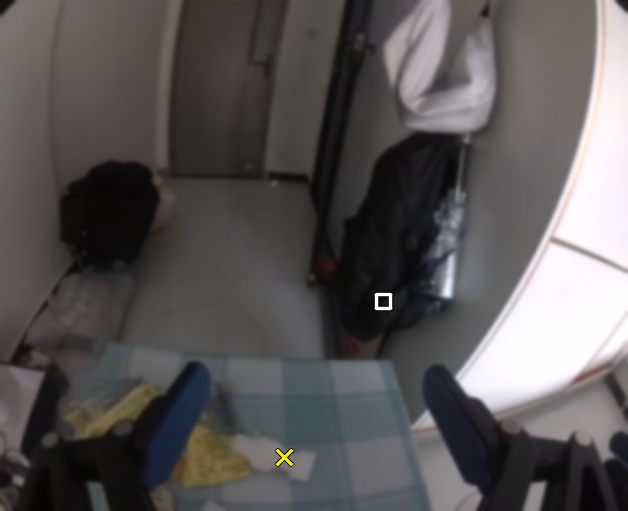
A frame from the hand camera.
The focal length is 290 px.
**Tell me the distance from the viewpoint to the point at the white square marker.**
53.4 centimeters.

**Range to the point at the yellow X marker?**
25.0 centimeters.

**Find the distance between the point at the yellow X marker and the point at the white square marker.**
35.1 centimeters.

